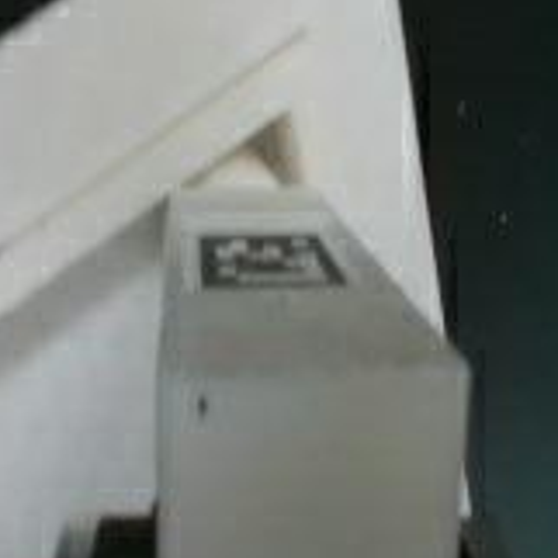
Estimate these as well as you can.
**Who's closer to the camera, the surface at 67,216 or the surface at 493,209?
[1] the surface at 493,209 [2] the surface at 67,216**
2

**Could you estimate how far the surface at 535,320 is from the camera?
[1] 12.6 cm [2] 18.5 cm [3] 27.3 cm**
2

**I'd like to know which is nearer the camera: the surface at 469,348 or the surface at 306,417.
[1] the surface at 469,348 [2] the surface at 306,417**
2

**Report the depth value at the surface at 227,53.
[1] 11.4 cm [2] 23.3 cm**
1

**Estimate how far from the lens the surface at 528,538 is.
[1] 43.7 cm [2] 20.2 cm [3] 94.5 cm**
2

